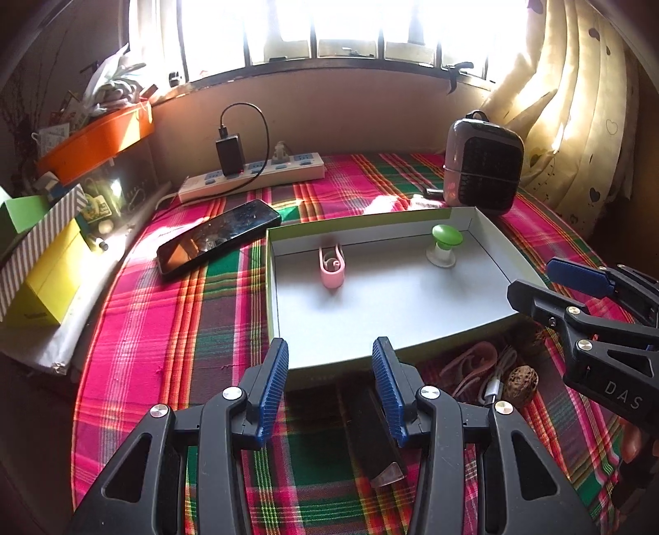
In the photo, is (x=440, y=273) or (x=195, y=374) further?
(x=440, y=273)

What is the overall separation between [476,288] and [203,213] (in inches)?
14.73

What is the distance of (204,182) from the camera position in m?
0.375

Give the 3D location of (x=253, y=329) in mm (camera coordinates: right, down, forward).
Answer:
(-62, 40, 198)

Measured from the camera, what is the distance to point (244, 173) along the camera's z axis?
0.378 m

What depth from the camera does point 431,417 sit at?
68mm

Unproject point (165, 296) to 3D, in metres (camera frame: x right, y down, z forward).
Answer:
(-0.171, 0.018, 0.225)

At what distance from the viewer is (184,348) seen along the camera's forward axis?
18.4 centimetres

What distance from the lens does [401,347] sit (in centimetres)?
14.1

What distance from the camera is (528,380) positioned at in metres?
0.122

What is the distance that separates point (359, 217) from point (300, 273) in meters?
0.079

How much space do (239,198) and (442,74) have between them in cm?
50.4

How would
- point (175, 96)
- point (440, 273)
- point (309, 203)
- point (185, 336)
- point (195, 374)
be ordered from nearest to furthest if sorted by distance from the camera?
point (195, 374), point (185, 336), point (440, 273), point (309, 203), point (175, 96)

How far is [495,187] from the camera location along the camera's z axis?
0.271 metres

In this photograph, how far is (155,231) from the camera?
0.321 m

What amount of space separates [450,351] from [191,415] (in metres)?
0.163

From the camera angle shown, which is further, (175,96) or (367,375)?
(175,96)

